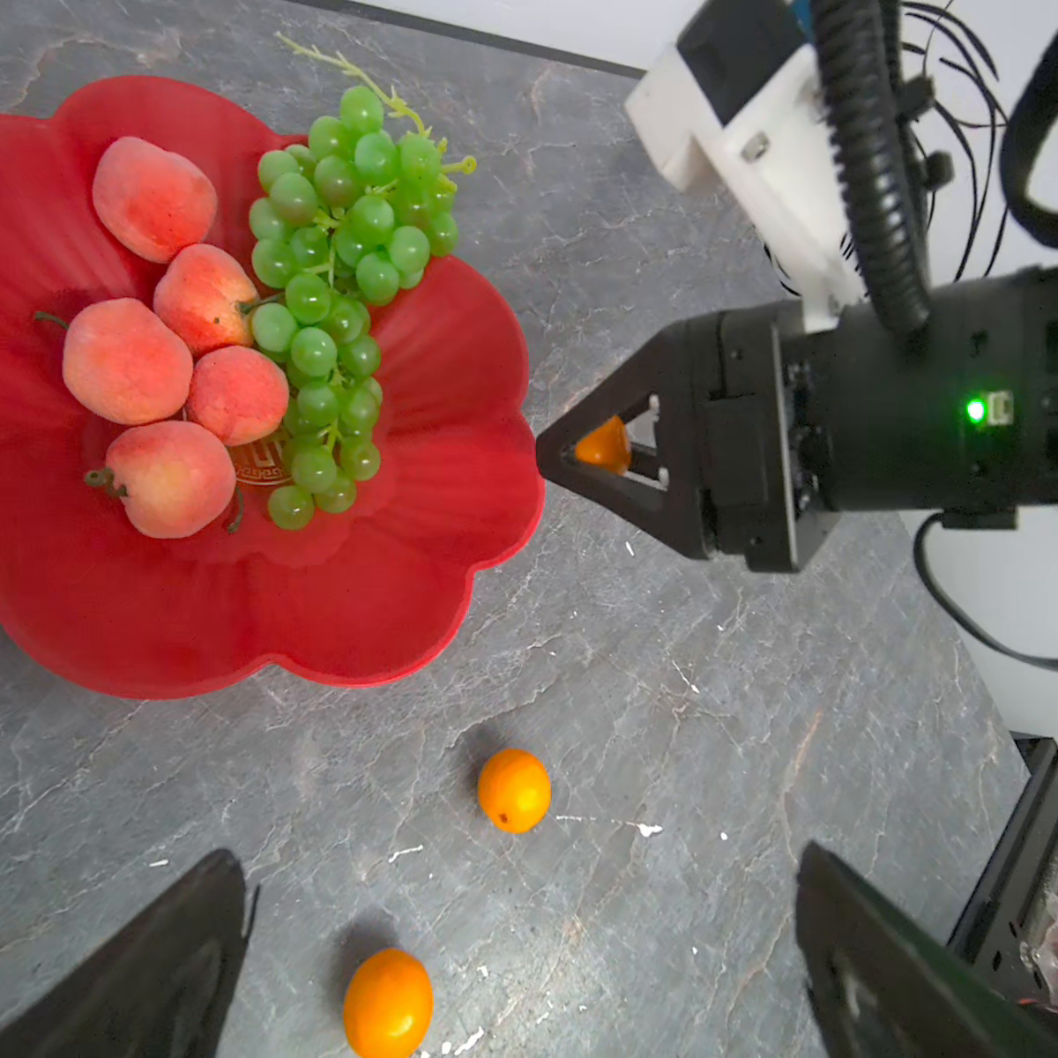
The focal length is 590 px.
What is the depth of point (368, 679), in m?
0.217
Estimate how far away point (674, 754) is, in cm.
34.1
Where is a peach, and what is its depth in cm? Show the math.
Location: (155, 196)
Endpoints: (128, 248), (175, 153)
Size in pixels = sqrt((175 - 128)**2 + (248 - 153)**2) = 106 px
Real size ~ 4.0 cm
Distance from the camera = focal length * real size / size in pixels = 590 * 4.0 / 106 = 22.3 cm
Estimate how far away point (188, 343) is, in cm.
24.7
